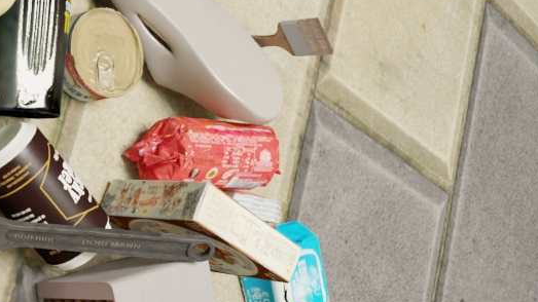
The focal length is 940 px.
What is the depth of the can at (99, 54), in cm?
90.6
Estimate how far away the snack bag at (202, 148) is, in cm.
98.2
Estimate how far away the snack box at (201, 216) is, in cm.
92.1
